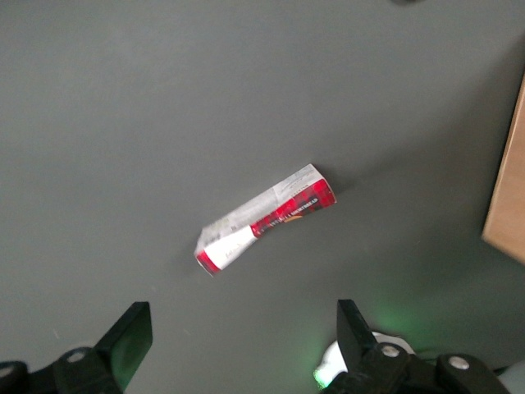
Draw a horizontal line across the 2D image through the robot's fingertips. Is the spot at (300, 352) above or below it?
below

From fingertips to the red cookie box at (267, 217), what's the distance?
10.6 inches

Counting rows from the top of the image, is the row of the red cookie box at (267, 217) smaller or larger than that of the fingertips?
smaller

